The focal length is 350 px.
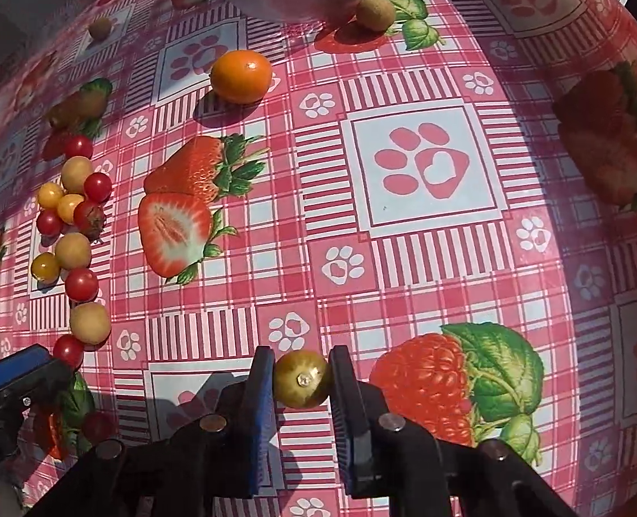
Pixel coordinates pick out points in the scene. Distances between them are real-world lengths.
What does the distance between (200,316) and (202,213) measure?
57 mm

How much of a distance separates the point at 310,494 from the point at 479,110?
0.736 feet

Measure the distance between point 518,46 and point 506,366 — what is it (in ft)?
0.661

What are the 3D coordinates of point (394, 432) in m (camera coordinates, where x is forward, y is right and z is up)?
(0.071, 0.018, -0.040)

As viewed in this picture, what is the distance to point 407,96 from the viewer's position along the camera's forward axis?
17.9cm

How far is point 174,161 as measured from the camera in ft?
0.640

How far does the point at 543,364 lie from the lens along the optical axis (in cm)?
13.7

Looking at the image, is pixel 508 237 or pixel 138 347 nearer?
pixel 508 237

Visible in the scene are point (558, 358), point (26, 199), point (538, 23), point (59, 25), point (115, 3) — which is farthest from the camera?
point (59, 25)

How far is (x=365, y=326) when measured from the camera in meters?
0.157

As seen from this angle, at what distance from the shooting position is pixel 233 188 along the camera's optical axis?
0.185m

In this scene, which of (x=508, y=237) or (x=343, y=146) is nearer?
(x=508, y=237)

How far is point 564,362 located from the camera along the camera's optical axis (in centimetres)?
13.5

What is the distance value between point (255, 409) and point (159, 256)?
0.134 m

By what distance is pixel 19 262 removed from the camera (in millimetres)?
213

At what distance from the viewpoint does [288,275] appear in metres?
0.169

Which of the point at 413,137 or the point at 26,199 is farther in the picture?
the point at 26,199

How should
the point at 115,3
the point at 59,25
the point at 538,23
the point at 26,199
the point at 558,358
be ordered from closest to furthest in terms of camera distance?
1. the point at 558,358
2. the point at 538,23
3. the point at 26,199
4. the point at 115,3
5. the point at 59,25

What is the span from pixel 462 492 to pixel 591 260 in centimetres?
14.6

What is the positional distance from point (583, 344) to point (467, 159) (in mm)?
115

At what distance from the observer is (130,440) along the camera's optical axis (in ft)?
0.539

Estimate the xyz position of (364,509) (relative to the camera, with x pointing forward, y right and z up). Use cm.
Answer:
(13.7, 2.5, -12.4)

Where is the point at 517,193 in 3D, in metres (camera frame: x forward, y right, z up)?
(0.157, 0.104, 0.034)
